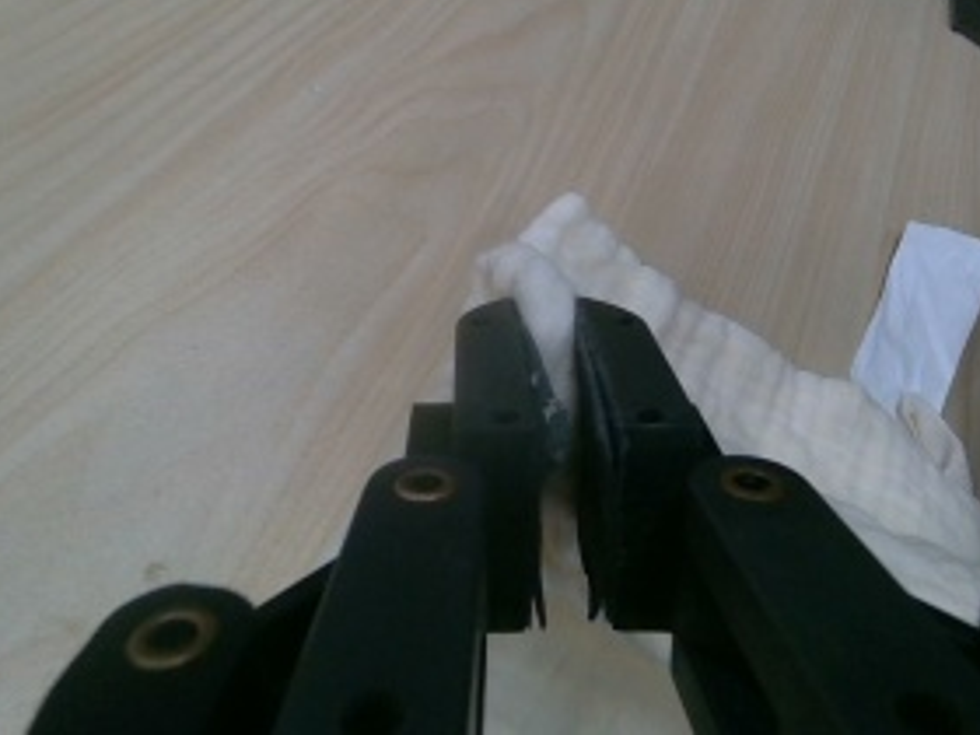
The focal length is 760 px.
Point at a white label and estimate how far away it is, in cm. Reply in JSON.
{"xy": [925, 313], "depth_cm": 24.0}
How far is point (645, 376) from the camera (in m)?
0.089
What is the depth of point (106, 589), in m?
0.134
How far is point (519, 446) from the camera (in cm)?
7.9
